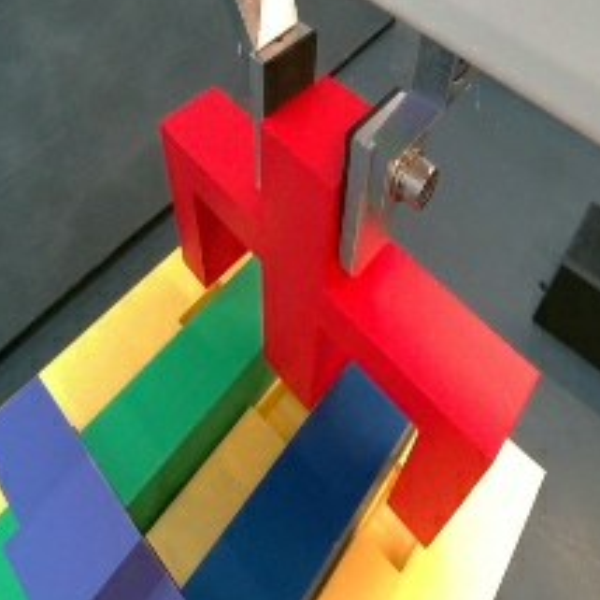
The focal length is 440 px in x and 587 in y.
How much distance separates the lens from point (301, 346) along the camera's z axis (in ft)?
0.56

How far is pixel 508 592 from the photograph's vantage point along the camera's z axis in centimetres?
24.6

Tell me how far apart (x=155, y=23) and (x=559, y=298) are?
35.8 centimetres

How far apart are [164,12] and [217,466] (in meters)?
0.30

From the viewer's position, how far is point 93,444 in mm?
195

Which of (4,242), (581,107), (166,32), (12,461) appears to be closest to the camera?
(581,107)

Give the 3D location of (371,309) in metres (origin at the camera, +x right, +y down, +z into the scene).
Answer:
(0.023, 0.002, 0.141)

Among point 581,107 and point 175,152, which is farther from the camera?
point 175,152

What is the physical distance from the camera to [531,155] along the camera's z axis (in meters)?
0.43

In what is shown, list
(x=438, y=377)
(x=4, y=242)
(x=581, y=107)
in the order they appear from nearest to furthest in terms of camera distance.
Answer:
(x=581, y=107)
(x=438, y=377)
(x=4, y=242)

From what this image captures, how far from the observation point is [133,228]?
0.36 metres

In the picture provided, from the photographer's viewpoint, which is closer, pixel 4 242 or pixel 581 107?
pixel 581 107

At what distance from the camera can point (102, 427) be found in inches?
7.83

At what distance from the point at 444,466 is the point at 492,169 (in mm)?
345

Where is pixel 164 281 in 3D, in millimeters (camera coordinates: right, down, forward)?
(-86, -9, 275)

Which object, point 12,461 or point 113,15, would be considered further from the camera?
point 113,15

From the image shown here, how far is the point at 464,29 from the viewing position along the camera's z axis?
2.78 inches

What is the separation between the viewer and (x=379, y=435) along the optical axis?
197 mm

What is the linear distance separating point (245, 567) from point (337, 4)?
46.3 centimetres

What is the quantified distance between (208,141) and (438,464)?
12.3 cm

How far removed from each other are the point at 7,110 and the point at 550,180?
46.0cm

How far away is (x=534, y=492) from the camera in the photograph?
0.22 m

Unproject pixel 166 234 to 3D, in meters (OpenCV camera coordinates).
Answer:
(-0.113, -0.042, 0.370)
